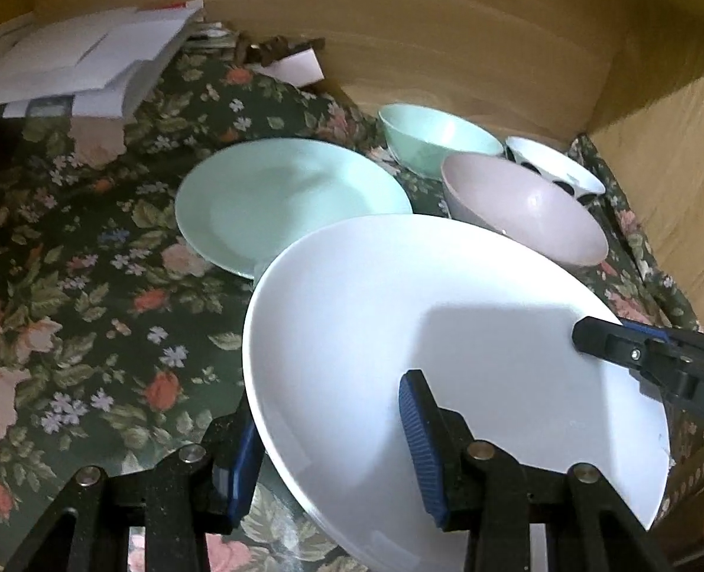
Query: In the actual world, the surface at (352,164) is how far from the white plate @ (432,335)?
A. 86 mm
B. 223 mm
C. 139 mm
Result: B. 223 mm
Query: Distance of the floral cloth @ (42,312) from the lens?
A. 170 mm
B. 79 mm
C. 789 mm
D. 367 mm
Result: A. 170 mm
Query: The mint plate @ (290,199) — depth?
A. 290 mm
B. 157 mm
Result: A. 290 mm
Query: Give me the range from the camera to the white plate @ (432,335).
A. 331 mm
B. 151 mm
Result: B. 151 mm
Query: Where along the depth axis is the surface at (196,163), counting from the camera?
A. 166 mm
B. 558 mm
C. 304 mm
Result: C. 304 mm
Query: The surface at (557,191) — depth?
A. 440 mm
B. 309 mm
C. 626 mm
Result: B. 309 mm
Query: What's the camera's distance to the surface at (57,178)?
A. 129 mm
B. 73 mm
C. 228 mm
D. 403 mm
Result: C. 228 mm
